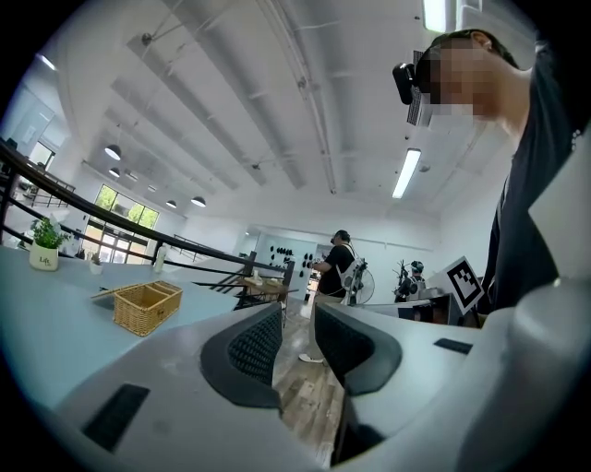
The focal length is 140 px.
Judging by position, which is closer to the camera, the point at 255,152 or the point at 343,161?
the point at 343,161

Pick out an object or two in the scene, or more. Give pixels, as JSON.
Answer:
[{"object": "box", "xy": [146, 305]}]

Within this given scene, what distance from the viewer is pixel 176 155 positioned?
10.586 ft

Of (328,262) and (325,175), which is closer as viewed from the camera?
(328,262)

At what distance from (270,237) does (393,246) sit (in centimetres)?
460.8

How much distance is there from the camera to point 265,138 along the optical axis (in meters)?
2.487

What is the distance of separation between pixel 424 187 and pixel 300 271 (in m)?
4.617

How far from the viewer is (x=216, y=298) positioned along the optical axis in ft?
2.527

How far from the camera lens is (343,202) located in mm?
3641

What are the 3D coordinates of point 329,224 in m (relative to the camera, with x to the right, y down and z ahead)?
(0.816, -0.286, 3.583)

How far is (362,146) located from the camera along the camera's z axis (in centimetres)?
218.8

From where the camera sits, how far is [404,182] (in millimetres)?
1878

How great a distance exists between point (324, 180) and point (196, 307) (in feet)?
12.119

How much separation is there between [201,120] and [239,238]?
352.2 centimetres

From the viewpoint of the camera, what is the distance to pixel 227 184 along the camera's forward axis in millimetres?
4538

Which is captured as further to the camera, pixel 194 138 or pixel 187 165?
pixel 187 165

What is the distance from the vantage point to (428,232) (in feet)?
8.870

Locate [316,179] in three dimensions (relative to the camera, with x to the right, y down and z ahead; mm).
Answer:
(498, -1524, 3618)
